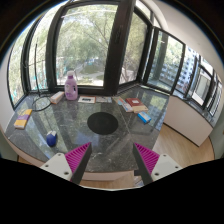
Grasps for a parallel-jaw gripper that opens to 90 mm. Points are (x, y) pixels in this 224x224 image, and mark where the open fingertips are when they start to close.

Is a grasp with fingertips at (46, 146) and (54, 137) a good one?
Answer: No

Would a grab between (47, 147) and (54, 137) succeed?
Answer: No

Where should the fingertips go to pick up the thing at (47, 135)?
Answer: [[45, 139], [57, 141]]

